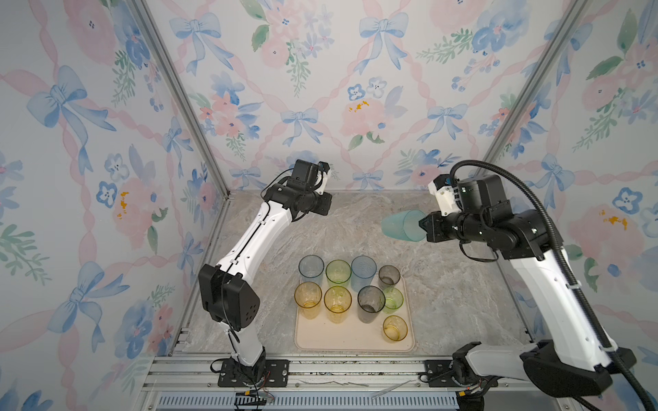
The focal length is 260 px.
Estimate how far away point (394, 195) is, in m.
1.247
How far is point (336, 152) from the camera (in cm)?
112.0
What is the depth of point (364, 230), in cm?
110.5
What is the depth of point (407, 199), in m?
1.232
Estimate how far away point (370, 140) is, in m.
1.079
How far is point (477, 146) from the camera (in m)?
1.098
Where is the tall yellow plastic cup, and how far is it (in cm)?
(334, 299), 82.3 cm
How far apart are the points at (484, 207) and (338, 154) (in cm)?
75.7
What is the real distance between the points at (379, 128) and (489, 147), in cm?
48.8
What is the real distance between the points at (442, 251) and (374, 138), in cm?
54.4
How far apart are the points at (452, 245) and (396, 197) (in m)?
0.339
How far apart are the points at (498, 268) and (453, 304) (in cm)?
29.6
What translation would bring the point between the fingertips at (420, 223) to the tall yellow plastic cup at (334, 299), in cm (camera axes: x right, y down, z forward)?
-22.6, 24.9, 15.1
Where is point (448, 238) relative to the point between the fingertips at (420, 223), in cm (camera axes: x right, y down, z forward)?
3.1, 3.4, -9.3
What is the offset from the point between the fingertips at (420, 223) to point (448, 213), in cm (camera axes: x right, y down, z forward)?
2.8, -2.3, -9.9
